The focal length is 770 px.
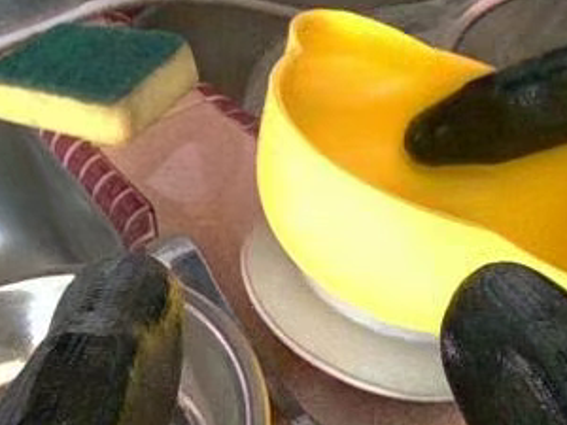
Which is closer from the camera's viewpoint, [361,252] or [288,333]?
[361,252]

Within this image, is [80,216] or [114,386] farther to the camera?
[80,216]

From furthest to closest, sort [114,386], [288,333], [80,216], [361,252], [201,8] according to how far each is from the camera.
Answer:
1. [201,8]
2. [80,216]
3. [288,333]
4. [361,252]
5. [114,386]

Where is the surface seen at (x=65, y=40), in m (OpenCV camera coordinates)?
(-0.122, -0.095, 0.425)

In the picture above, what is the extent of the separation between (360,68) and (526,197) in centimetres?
7.5

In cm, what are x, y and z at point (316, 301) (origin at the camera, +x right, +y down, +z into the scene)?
(1.1, 3.0, 25.3)

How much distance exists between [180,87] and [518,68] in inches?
8.33

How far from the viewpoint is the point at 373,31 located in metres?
0.28

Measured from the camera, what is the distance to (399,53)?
0.910ft

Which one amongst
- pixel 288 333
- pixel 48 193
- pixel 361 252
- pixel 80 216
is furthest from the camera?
pixel 48 193

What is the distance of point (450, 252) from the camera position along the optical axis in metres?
0.19

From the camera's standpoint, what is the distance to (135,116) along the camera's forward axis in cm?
38.4

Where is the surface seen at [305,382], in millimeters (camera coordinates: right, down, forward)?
(7, 56, 248)

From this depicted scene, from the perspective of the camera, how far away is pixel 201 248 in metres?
0.31

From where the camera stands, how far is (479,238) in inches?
7.44

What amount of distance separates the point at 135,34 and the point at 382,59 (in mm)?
185

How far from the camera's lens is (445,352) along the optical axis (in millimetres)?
107

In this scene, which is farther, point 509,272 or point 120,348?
point 509,272

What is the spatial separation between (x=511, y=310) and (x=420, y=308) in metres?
0.10

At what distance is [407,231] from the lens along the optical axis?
193 millimetres

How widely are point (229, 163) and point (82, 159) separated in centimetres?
8.3

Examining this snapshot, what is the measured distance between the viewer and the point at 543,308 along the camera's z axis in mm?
88
